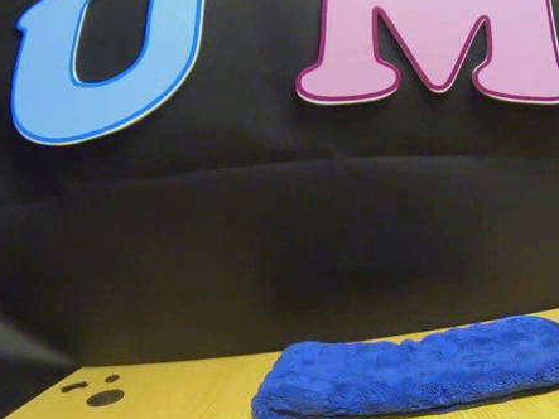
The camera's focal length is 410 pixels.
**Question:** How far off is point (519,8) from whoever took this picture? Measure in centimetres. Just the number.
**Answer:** 40.8

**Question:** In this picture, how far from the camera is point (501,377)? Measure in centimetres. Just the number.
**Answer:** 26.0

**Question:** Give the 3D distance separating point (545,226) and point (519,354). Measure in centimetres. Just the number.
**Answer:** 22.9

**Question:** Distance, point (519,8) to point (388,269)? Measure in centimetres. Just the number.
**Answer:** 43.5

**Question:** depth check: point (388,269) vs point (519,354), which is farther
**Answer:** point (388,269)

